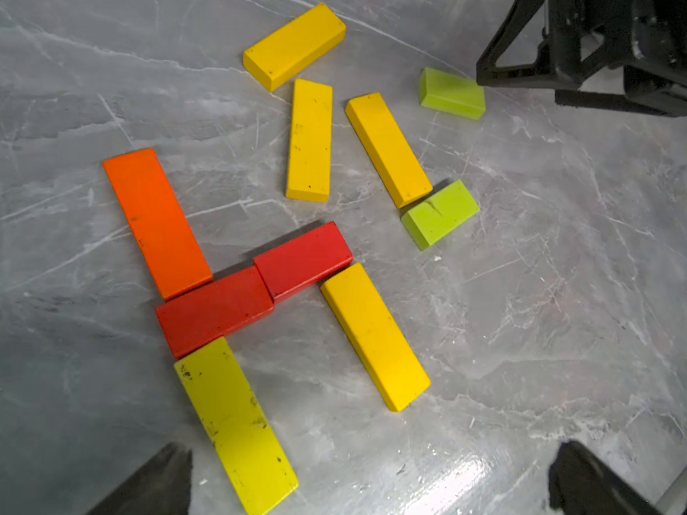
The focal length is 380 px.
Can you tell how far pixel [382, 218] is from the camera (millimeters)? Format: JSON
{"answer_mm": 290}
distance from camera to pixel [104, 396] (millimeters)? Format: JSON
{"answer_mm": 218}
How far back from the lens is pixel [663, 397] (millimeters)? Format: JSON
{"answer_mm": 303}
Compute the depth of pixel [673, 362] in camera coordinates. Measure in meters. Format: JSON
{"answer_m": 0.317}
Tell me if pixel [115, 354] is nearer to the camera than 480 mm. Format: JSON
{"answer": true}
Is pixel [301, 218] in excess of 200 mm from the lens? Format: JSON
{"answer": true}
